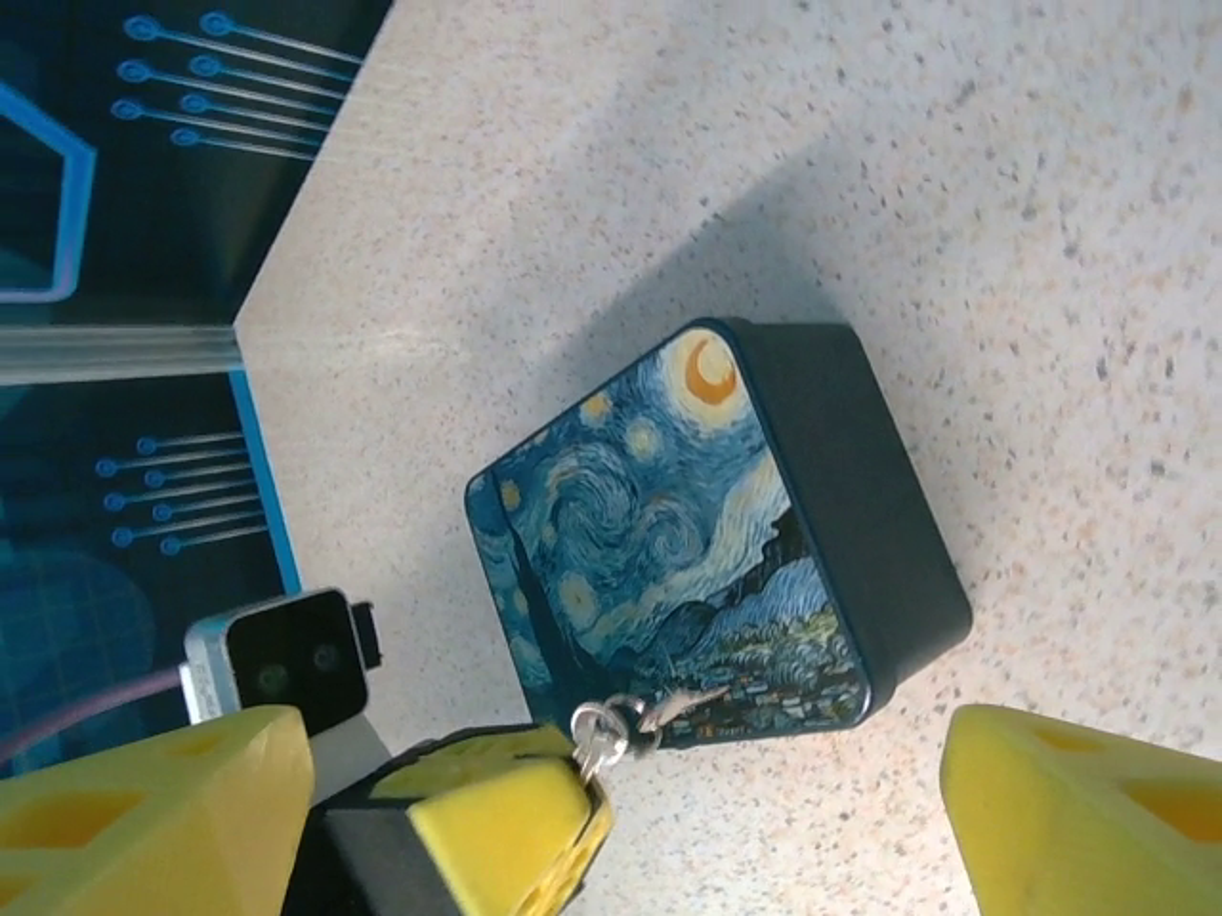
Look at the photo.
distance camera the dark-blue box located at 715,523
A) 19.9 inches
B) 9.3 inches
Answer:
B
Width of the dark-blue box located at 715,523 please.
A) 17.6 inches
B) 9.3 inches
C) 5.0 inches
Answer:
C
